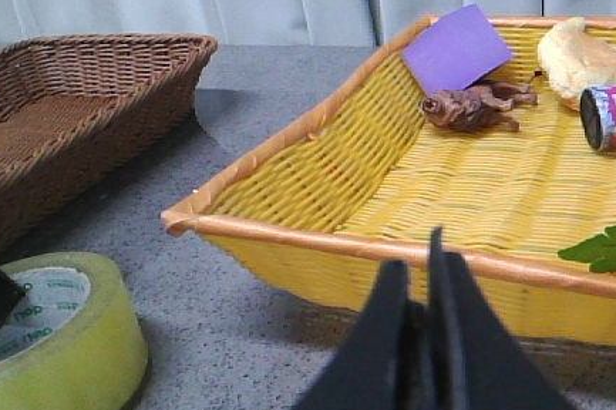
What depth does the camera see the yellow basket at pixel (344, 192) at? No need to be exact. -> 473 mm
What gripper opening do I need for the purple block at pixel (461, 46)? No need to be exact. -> 80 mm
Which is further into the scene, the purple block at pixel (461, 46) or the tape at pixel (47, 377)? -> the purple block
